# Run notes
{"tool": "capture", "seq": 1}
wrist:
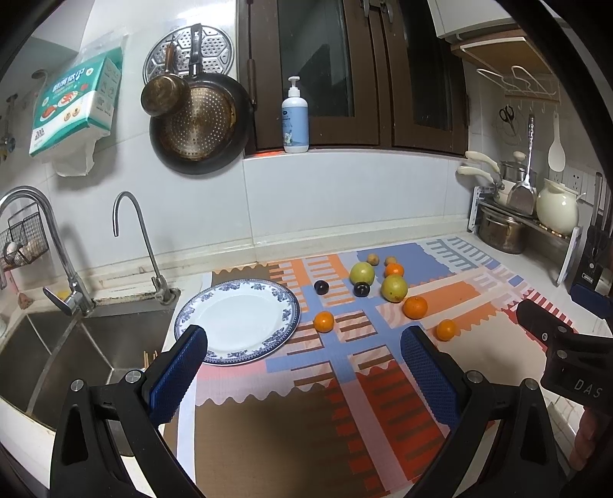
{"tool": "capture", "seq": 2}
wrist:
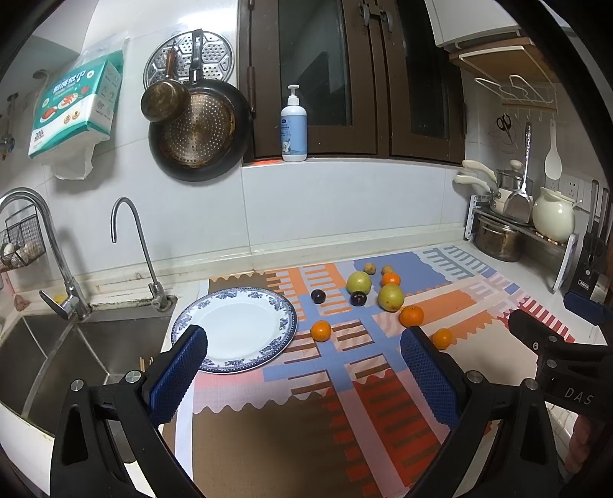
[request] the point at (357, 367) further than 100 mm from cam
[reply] Yep
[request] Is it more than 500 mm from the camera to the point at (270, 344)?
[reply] Nope
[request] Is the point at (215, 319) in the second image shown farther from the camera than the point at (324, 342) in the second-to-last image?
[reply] Yep
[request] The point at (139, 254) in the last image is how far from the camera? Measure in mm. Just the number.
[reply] 480
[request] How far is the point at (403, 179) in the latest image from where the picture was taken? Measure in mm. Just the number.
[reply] 565
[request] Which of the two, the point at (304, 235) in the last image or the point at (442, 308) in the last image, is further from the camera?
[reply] point at (304, 235) in the last image
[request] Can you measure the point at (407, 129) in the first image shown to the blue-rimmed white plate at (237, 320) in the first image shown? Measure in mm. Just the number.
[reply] 660
